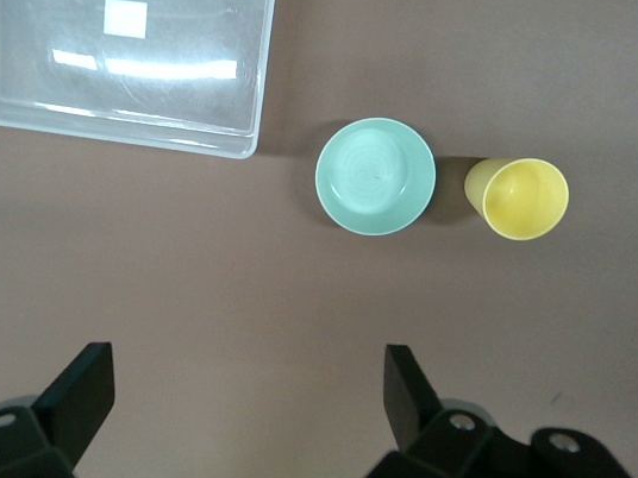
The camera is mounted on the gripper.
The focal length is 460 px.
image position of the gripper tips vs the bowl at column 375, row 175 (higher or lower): lower
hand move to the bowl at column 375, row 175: right: 11.7 cm, up: 5.6 cm, forward: 35.0 cm
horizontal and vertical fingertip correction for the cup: right: 26.1 cm, up: 3.4 cm
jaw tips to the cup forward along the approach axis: 30.9 cm
